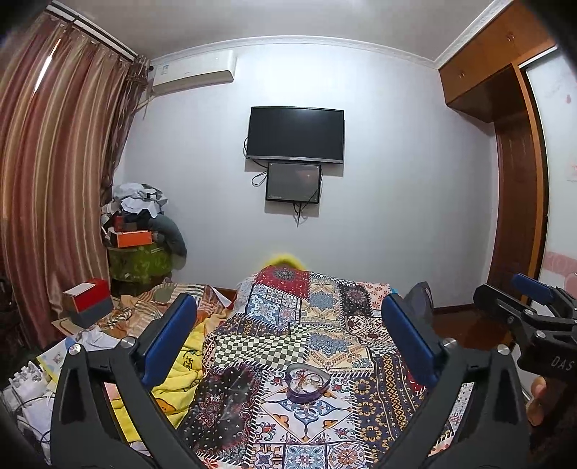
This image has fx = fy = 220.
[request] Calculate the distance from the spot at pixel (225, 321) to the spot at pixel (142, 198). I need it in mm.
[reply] 1301 mm
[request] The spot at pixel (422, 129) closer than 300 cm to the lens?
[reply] Yes
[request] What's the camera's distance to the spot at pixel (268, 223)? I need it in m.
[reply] 1.735 m
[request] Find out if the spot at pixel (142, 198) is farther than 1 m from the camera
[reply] Yes
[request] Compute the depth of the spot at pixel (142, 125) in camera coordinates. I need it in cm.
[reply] 168.4 cm
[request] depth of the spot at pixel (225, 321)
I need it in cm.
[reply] 76.6 cm
